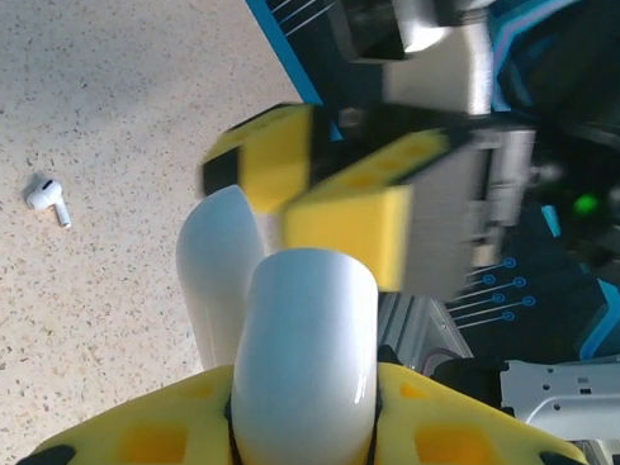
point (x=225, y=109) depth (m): 0.504
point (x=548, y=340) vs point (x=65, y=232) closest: point (x=65, y=232)
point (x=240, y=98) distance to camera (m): 0.532
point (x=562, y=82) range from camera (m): 0.223
